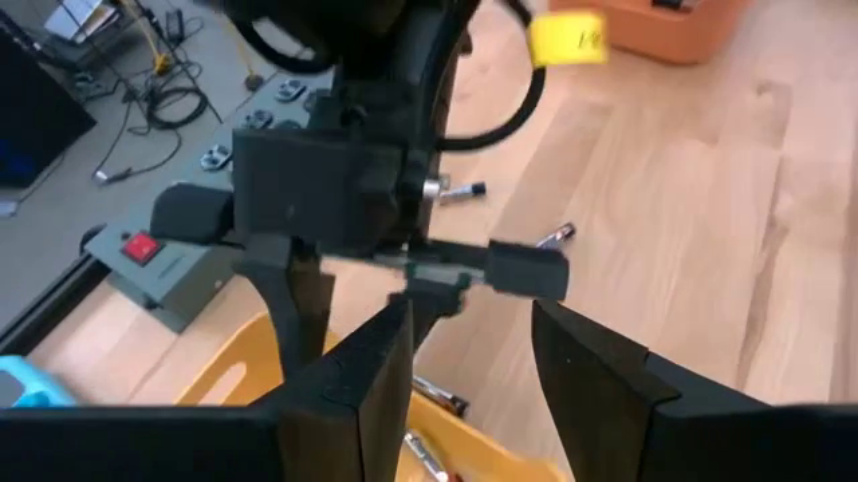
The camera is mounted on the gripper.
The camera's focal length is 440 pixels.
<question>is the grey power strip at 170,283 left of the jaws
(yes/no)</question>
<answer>yes</answer>
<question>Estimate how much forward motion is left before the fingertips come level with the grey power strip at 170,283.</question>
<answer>Looks like 0.198 metres.</answer>
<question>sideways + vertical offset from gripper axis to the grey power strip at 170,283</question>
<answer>It's 0.208 metres to the left and 0.082 metres down in the gripper's frame.</answer>
